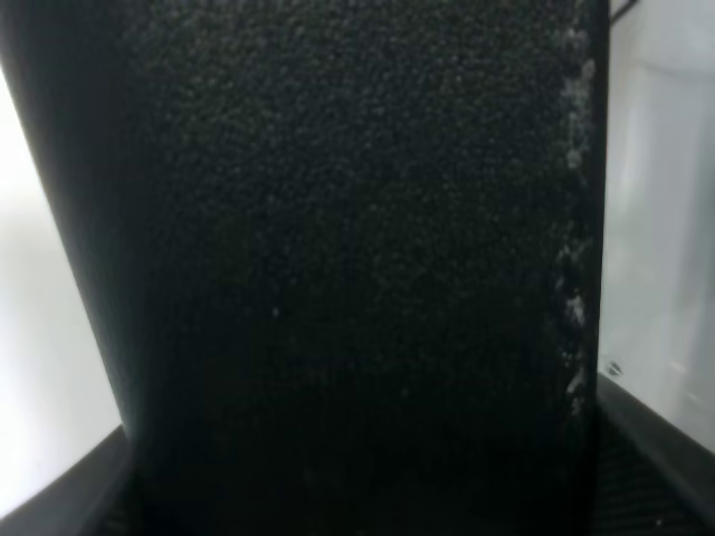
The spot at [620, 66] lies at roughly 11.3 inches from the camera.
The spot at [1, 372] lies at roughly 10.5 inches from the camera.
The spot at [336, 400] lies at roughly 3.6 inches from the camera.
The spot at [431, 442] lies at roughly 3.8 inches from the camera.
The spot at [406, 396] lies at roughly 3.7 inches from the camera.
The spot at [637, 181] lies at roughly 11.6 inches from the camera.
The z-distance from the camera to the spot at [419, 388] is 3.7 inches.
